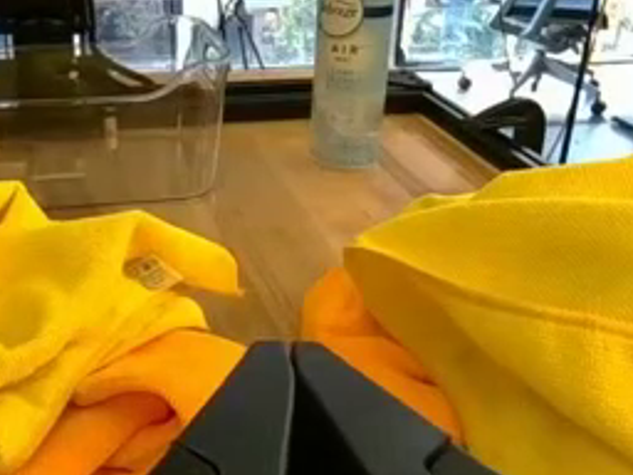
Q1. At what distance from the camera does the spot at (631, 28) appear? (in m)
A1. 3.854

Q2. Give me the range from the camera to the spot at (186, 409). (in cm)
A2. 29.5

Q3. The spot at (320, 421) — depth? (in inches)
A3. 3.3

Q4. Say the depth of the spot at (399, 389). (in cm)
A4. 35.6

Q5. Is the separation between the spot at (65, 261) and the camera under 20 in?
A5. Yes

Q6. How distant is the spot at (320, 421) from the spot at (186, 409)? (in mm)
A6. 221

